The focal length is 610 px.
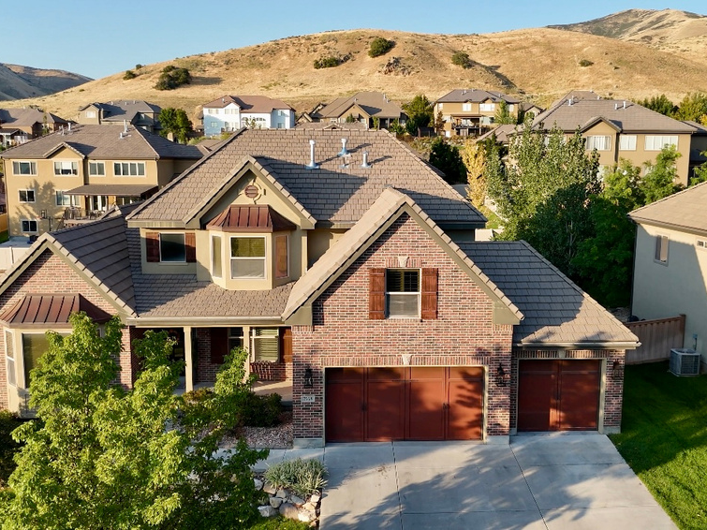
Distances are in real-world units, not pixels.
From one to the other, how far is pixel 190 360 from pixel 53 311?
391 cm

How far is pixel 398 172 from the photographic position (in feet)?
70.5

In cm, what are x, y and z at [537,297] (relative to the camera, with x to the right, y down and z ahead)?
(526, 92, 1729)

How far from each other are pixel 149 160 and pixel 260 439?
1482 inches

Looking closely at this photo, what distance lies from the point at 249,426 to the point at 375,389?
3800 mm

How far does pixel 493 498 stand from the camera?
1362 cm

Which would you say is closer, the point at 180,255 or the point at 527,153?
the point at 180,255

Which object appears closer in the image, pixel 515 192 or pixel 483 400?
pixel 483 400

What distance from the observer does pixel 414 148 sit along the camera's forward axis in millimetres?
74220

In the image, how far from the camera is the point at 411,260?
15438 mm

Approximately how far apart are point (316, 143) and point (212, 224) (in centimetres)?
539

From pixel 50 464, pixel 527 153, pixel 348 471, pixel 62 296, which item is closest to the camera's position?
pixel 50 464

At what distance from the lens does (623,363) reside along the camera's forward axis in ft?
53.6

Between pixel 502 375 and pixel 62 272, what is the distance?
12548 millimetres

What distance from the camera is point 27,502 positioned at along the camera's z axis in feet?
25.9

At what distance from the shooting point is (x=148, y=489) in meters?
8.44

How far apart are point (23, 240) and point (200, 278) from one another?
4011 cm

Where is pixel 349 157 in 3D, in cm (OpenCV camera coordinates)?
(-12, -384, 2194)

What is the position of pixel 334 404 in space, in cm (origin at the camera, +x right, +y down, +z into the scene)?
(-49, 370, 1634)

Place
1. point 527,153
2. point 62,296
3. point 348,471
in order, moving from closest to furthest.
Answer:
point 348,471 < point 62,296 < point 527,153

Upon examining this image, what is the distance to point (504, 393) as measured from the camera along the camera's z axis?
15.9 m

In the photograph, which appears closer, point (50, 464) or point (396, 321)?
point (50, 464)

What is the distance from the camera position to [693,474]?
1442 centimetres
